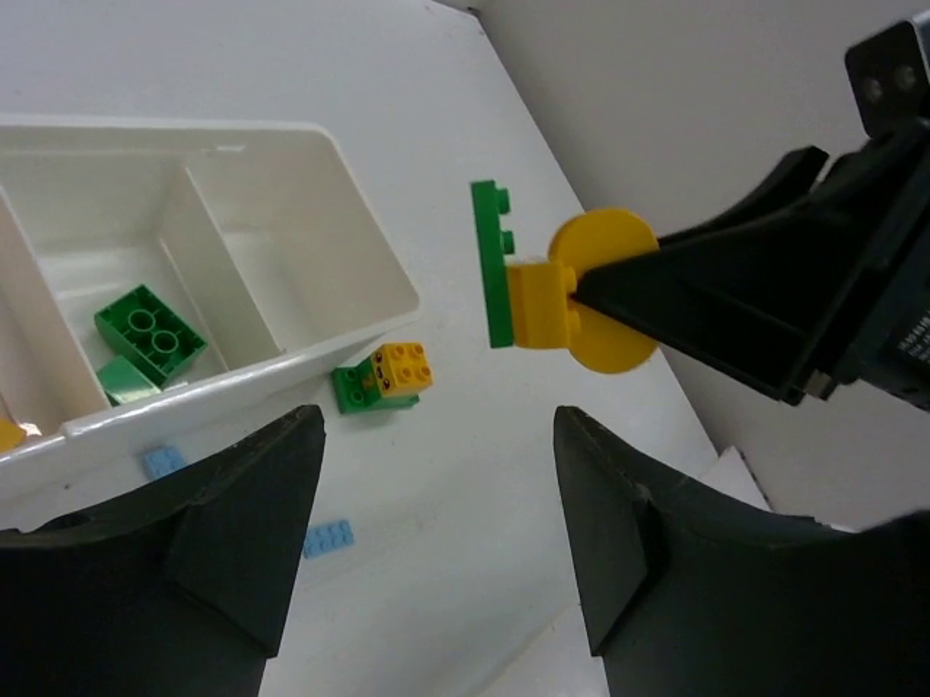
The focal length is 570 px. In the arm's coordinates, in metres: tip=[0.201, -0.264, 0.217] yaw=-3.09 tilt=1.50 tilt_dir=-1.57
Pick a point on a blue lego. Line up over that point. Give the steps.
Blue lego: pixel (163, 461)
Spot straight below the gripper: (206, 576)
Gap right in the image ≈ -0.036 m
Gap up in the image ≈ 0.052 m
Image right, in the arm's axes = (cos(yaw), sin(yaw)) = (cos(-3.09), sin(-3.09)) = (-0.999, -0.052)
Image up, in the arm's axes = (-sin(yaw), cos(yaw)) = (0.052, -0.999)
Move = gap right × image right + gap up × image up = -0.036 × (-0.999, -0.052) + 0.052 × (0.052, -0.999) = (0.039, -0.050) m
New position = tip + move = (0.201, -0.264) + (0.039, -0.050) = (0.240, -0.314) m
Length of the move = √(0.039² + (-0.050)²) = 0.063 m
Lined up before the move (within 0.02 m)? 0.063 ≥ 0.02, so no
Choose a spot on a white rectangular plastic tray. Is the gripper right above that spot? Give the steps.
White rectangular plastic tray: pixel (243, 221)
Spot straight below the gripper: (206, 576)
Gap right in the image ≈ -0.035 m, ignoring height (the point only appears right of the landing spot because of the viewpoint)
Gap up in the image ≈ 0.224 m
Image right, in the arm's axes = (cos(yaw), sin(yaw)) = (cos(-3.09), sin(-3.09)) = (-0.999, -0.052)
Image up, in the arm's axes = (-sin(yaw), cos(yaw)) = (0.052, -0.999)
Move = gap right × image right + gap up × image up = -0.035 × (-0.999, -0.052) + 0.224 × (0.052, -0.999) = (0.047, -0.222) m
New position = tip + move = (0.201, -0.264) + (0.047, -0.222) = (0.248, -0.486) m
Length of the move = √(0.047² + (-0.222)²) = 0.227 m
Lined up (within 0.02 m)? 0.227 ≥ 0.02, so no
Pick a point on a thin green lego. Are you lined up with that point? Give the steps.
Thin green lego: pixel (488, 199)
Spot straight below the gripper: (206, 576)
Gap right in the image ≈ 0.017 m
Gap up in the image ≈ 0.095 m
Image right, in the arm's axes = (cos(yaw), sin(yaw)) = (cos(-3.09), sin(-3.09)) = (-0.999, -0.052)
Image up, in the arm's axes = (-sin(yaw), cos(yaw)) = (0.052, -0.999)
Move = gap right × image right + gap up × image up = 0.017 × (-0.999, -0.052) + 0.095 × (0.052, -0.999) = (-0.012, -0.096) m
New position = tip + move = (0.201, -0.264) + (-0.012, -0.096) = (0.189, -0.360) m
Length of the move = √((-0.012)² + (-0.096)²) = 0.097 m
Lined up (within 0.02 m)? 0.097 ≥ 0.02, so no
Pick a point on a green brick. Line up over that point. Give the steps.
Green brick: pixel (140, 327)
Spot straight below the gripper: (206, 576)
Gap right in the image ≈ -0.070 m
Gap up in the image ≈ 0.116 m
Image right, in the arm's axes = (cos(yaw), sin(yaw)) = (cos(-3.09), sin(-3.09)) = (-0.999, -0.052)
Image up, in the arm's axes = (-sin(yaw), cos(yaw)) = (0.052, -0.999)
Move = gap right × image right + gap up × image up = -0.070 × (-0.999, -0.052) + 0.116 × (0.052, -0.999) = (0.076, -0.112) m
New position = tip + move = (0.201, -0.264) + (0.076, -0.112) = (0.277, -0.376) m
Length of the move = √(0.076² + (-0.112)²) = 0.135 m
Lined up before the move (within 0.02 m)? 0.135 ≥ 0.02, so no
